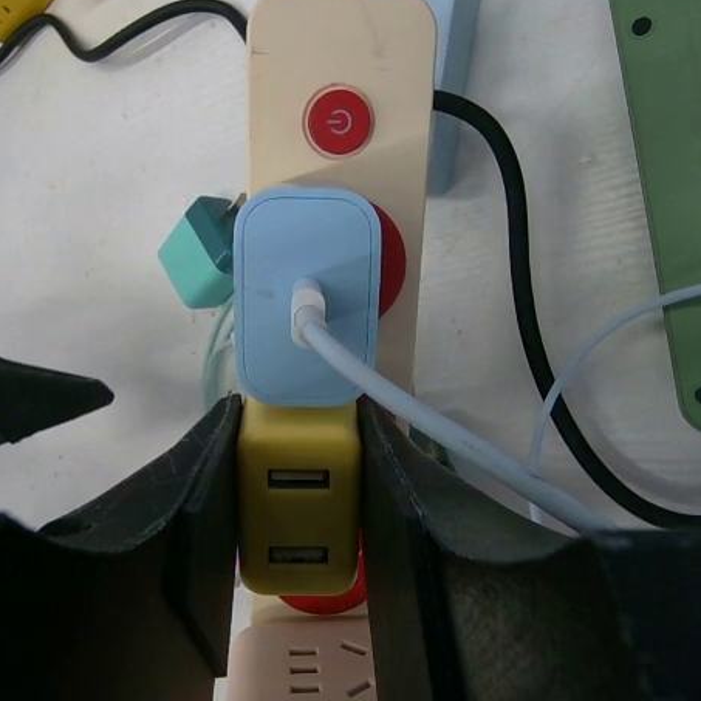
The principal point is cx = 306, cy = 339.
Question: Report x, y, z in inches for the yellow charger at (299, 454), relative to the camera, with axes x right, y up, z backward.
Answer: (-0.1, -0.9, -4.6)

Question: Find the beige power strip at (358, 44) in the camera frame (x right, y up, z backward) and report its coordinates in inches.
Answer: (0.5, 2.7, -5.5)

